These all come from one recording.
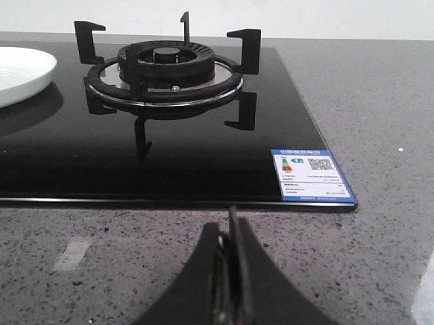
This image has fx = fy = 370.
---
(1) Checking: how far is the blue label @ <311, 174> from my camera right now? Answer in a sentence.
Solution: In this image, the depth of the blue label @ <311, 174> is roughly 0.264 metres.
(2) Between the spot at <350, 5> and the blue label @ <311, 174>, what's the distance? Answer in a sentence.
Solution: distance from the spot at <350, 5> to the blue label @ <311, 174> is roughly 0.517 metres
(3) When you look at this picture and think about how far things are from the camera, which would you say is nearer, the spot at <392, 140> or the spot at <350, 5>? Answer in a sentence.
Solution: Of the spot at <350, 5> and the spot at <392, 140>, the one nearer the lens is the spot at <392, 140>.
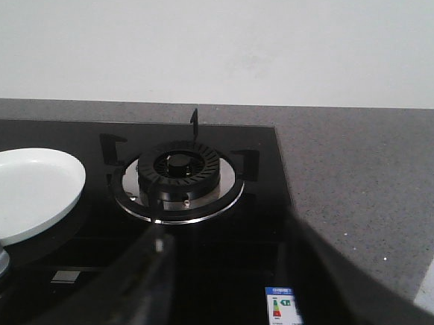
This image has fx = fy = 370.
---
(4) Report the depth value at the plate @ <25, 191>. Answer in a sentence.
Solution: The camera's distance to the plate @ <25, 191> comes out to 0.479 metres.
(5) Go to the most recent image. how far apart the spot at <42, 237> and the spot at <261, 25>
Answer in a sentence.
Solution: A string stretched from the spot at <42, 237> to the spot at <261, 25> would measure 0.491 metres.
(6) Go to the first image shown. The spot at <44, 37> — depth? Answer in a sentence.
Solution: As far as I can tell, the spot at <44, 37> is 0.640 metres from the camera.
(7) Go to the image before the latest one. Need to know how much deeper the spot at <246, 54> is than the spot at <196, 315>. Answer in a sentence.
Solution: The extra depth of the spot at <246, 54> over the spot at <196, 315> is 0.345 metres.
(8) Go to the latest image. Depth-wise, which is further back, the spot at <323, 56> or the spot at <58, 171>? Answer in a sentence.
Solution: Seen from the camera, of the spot at <323, 56> and the spot at <58, 171> the further one is the spot at <323, 56>.
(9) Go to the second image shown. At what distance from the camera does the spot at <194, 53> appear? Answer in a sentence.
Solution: In camera coordinates, the spot at <194, 53> has a depth of 0.688 metres.
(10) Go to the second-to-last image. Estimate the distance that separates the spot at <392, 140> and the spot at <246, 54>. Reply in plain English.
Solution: Straight-line distance, the spot at <392, 140> to the spot at <246, 54>: 0.181 metres.
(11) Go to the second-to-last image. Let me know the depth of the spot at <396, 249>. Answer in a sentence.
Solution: The spot at <396, 249> has a depth from the camera of 0.209 metres.
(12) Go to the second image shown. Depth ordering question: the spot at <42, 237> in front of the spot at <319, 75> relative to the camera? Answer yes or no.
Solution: Yes
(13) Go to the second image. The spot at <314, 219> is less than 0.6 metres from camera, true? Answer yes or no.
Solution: Yes
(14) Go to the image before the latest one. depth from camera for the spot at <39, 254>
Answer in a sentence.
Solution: The estimated depth of the spot at <39, 254> from the camera is 0.199 metres.
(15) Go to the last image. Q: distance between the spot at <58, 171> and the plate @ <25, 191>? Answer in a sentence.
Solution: Measured point to point, the spot at <58, 171> and the plate @ <25, 191> are 0.047 metres apart.
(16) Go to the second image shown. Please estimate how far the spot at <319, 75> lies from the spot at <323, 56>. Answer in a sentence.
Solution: The distance from the spot at <319, 75> to the spot at <323, 56> is 0.036 metres.
